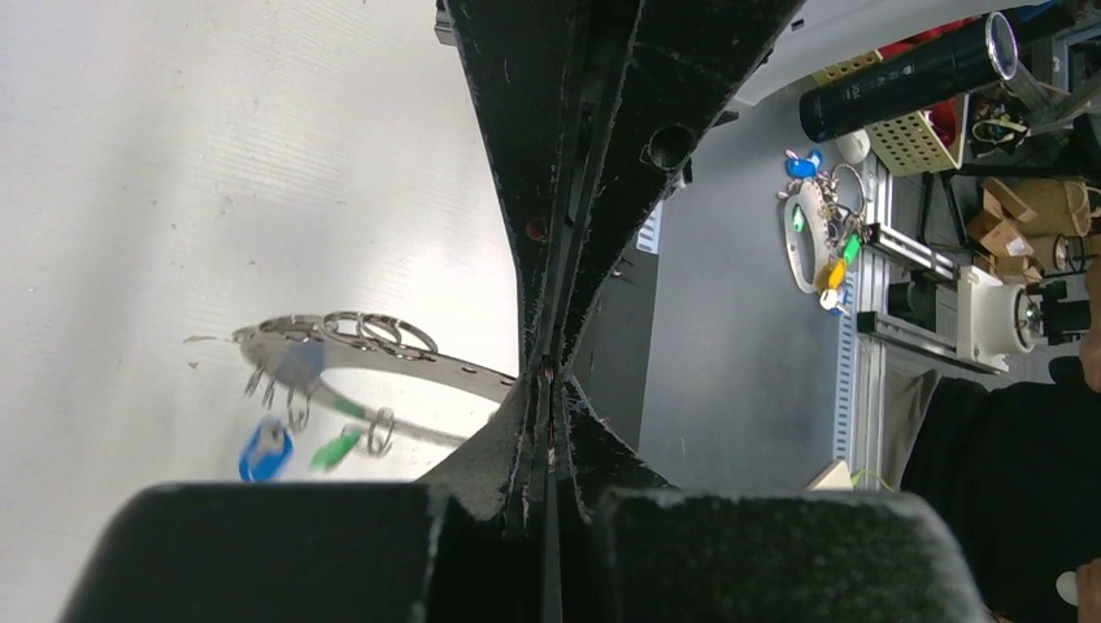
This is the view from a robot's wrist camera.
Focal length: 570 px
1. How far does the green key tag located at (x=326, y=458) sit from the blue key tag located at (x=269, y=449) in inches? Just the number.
1.4
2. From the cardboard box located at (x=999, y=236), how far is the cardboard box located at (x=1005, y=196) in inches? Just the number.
8.5
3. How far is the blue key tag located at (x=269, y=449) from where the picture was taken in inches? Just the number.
14.3
